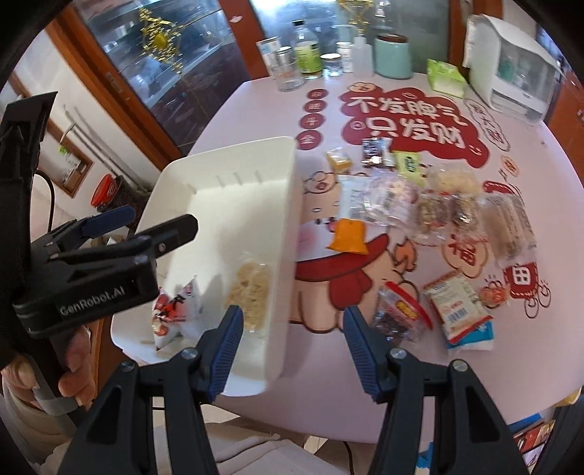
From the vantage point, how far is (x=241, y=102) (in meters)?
0.536

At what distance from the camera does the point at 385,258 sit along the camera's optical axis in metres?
0.268

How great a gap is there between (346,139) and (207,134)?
364mm

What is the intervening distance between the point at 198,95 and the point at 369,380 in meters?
1.061

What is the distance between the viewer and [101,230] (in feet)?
0.464

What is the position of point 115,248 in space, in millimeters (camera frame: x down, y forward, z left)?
(-2, 84, 87)

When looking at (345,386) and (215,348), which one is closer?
(215,348)

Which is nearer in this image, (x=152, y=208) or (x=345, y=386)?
(x=345, y=386)

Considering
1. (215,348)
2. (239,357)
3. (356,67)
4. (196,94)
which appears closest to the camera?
(215,348)

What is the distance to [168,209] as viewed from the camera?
13.48 inches

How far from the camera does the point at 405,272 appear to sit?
0.255 m

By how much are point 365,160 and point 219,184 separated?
25.7 cm

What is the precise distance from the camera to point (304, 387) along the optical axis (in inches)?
9.03

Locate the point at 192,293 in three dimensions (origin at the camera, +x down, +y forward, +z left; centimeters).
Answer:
(5.4, 26.3, 12.9)

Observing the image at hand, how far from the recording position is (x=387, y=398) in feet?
0.201

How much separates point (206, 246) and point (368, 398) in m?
0.319

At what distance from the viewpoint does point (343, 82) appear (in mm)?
469
